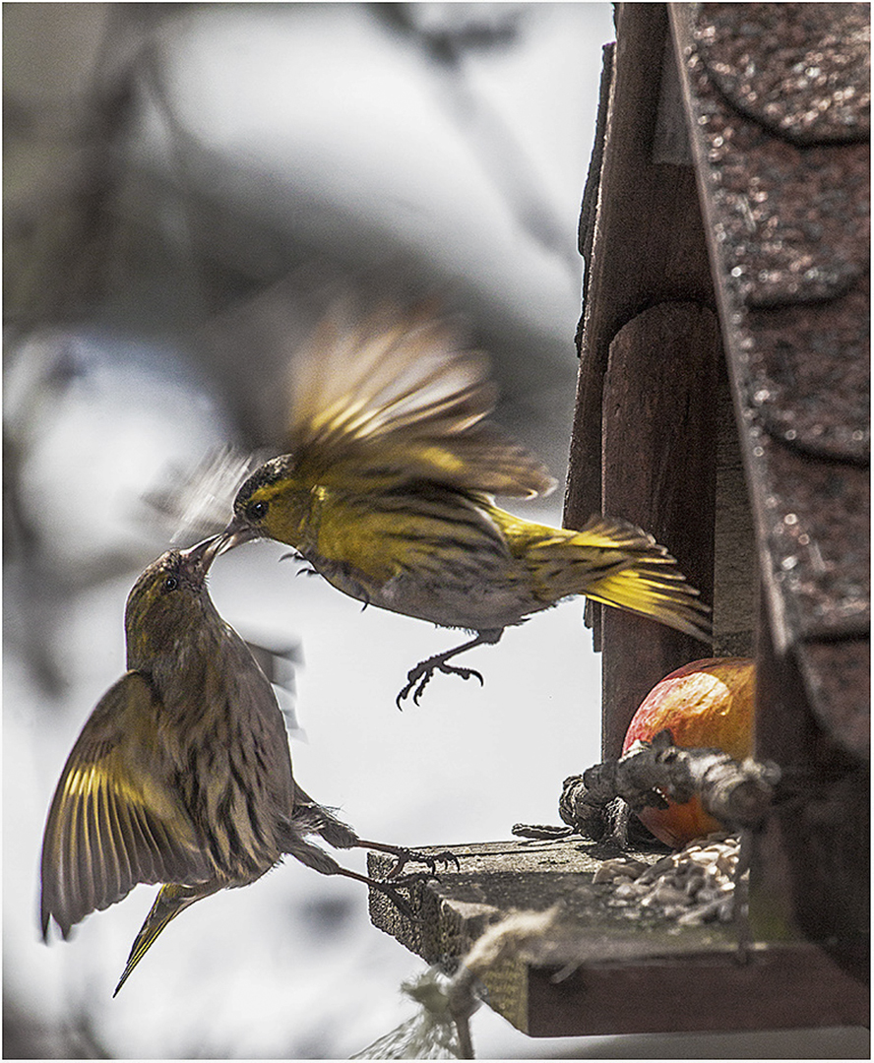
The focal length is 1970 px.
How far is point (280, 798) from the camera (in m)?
0.55
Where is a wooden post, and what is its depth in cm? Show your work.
Location: (659, 485)
Edges: (618, 753), (675, 303)
Apparent span = √((675 − 618)² + (753 − 303)²) = 454 px
Real span ≈ 13.3 cm
Distance from the camera = focal length × real span / apparent span = 1970 × 13.3 / 454 = 57.7 cm
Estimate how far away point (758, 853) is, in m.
0.43
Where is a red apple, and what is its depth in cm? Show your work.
Location: (697, 725)
Edges: (664, 840), (719, 656)
Apparent span = √((719 − 664)² + (840 − 656)²) = 192 px
Real span ≈ 5.0 cm
Distance from the camera = focal length × real span / apparent span = 1970 × 5.0 / 192 = 51.3 cm
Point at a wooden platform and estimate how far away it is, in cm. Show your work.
Location: (611, 953)
Edges: (373, 893), (866, 1021)
Apparent span = √((866 − 373)² + (1021 − 893)²) = 509 px
Real span ≈ 10.7 cm
Distance from the camera = focal length × real span / apparent span = 1970 × 10.7 / 509 = 41.4 cm
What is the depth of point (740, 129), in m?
0.42
